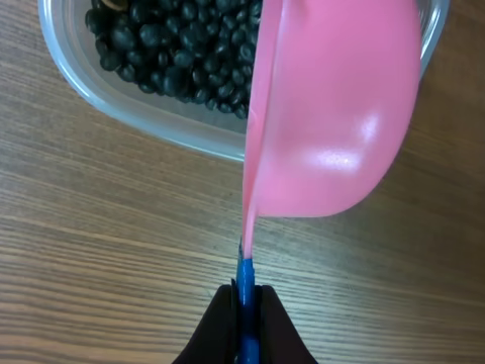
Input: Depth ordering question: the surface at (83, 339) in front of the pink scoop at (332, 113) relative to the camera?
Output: no
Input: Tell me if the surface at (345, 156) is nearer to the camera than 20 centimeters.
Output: yes
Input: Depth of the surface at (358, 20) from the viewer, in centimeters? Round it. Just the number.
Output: 8
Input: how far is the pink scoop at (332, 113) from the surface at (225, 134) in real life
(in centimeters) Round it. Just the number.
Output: 7
